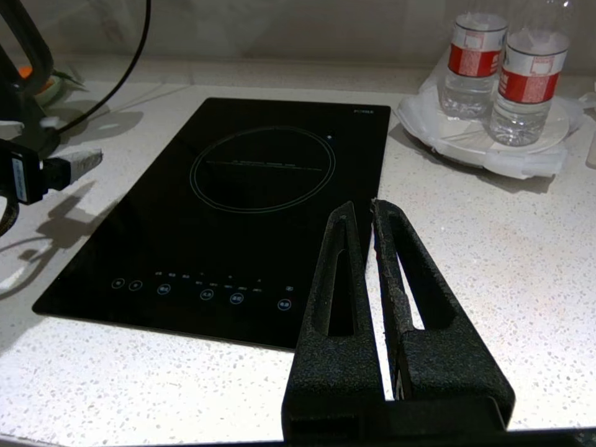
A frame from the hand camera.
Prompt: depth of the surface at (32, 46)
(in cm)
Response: about 52.6 centimetres

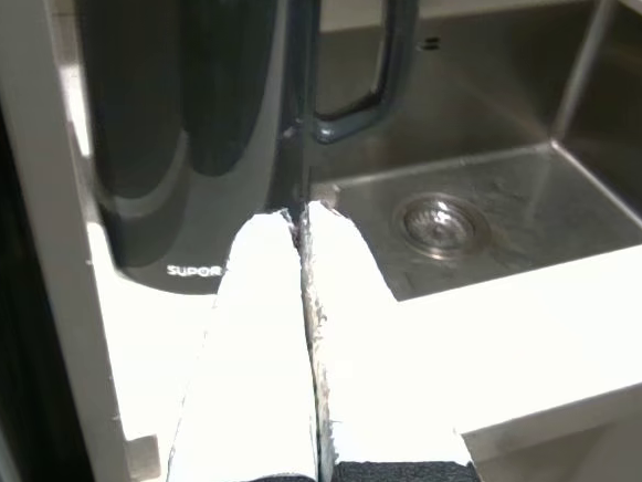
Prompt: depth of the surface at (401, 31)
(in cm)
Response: about 41.7 centimetres

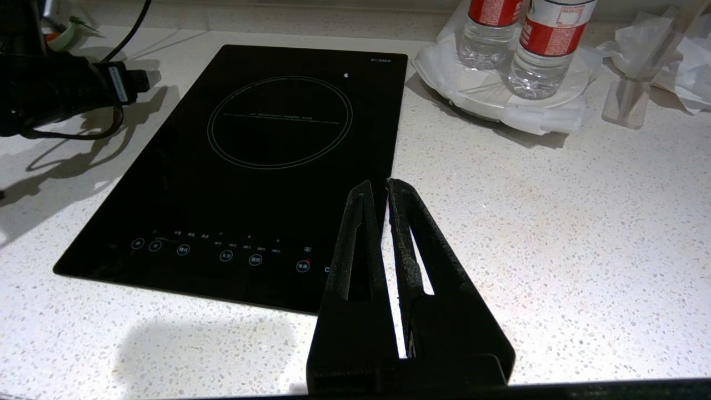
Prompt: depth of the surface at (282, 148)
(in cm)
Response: about 44.0 centimetres

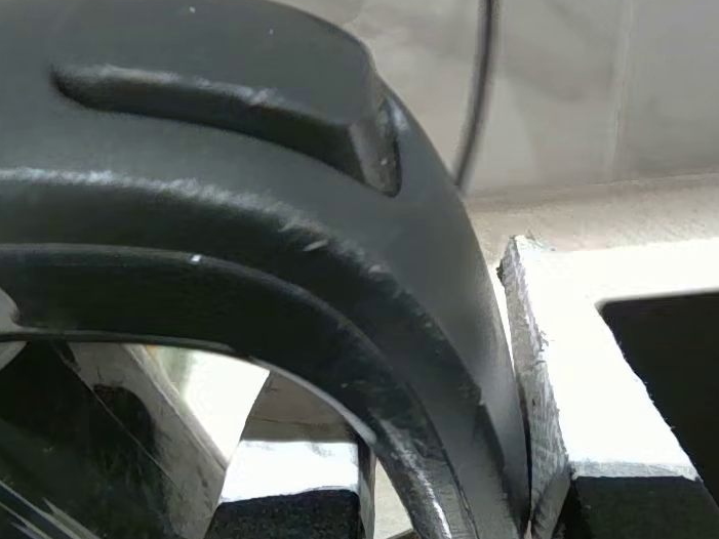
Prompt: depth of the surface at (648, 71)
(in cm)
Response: about 39.9 centimetres

